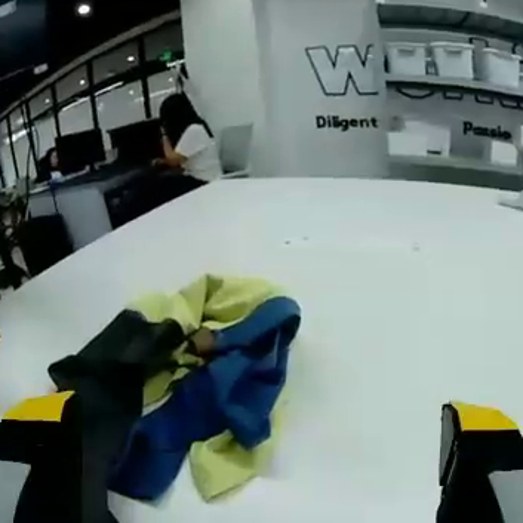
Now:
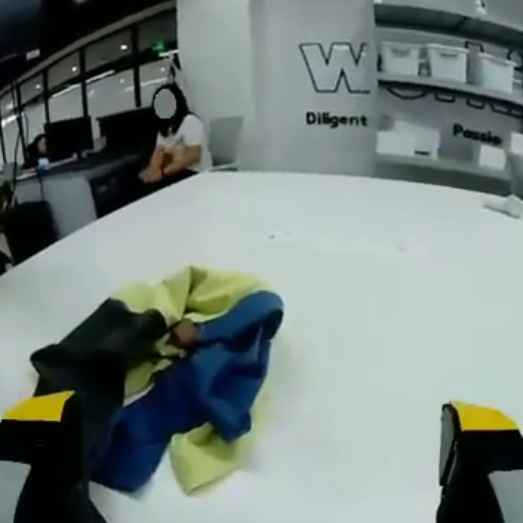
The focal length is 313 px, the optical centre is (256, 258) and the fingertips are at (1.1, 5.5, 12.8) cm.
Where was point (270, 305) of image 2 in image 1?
[287, 311]
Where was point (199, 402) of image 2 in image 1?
[217, 409]
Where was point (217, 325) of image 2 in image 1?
[234, 332]
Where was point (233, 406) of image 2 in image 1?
[252, 412]
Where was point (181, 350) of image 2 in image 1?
[199, 358]
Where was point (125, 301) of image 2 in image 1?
[142, 311]
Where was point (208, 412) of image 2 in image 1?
[227, 419]
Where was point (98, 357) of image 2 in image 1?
[117, 368]
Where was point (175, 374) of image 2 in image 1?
[193, 382]
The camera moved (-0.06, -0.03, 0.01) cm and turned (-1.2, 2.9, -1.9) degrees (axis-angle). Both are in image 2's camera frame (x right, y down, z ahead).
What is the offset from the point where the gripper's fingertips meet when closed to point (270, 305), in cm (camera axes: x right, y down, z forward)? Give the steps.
Match in image 1: (287, 311)
Lens distortion: small
With the camera's turn undone = (287, 311) rotated by (1.2, -2.9, 1.9) degrees = (269, 305)
Shift in x = 269 - 270 = -1 px, too small to triangulate
Depth: about 25.1 cm
Right of the camera = (x - centre x) * depth / focal length = (270 - 256) * 25.1 / 313 = 1.1 cm
Down from the camera = (y - centre y) * depth / focal length = (305 - 258) * 25.1 / 313 = 3.8 cm
Offset = (right, down, depth) - fingertips = (1.1, 3.8, 25.1) - (1.1, 5.5, 12.8) = (0.0, -1.7, 12.3) cm
Between the fingers? no
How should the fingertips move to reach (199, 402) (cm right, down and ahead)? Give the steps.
Match in image 1: (217, 409)
Lens distortion: too large to triangulate
Depth: about 19.2 cm
Right of the camera: about -3.8 cm
Down from the camera: about 9.6 cm
Offset = (right, down, depth) - fingertips = (-3.8, 9.6, 19.2) - (1.1, 5.5, 12.8) = (-4.9, 4.1, 6.4) cm
Between the fingers? no
